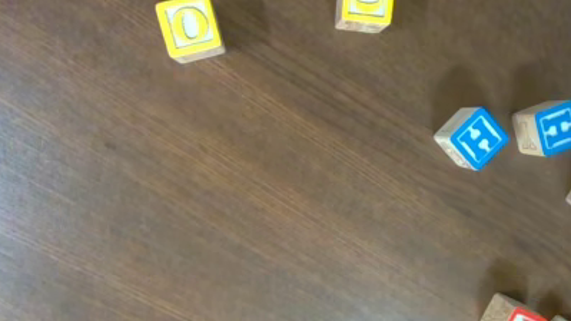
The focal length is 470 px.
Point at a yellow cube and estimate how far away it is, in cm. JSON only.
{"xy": [188, 25], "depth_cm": 26.3}
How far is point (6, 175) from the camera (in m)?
0.29
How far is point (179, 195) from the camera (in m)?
0.31
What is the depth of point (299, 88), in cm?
30.7
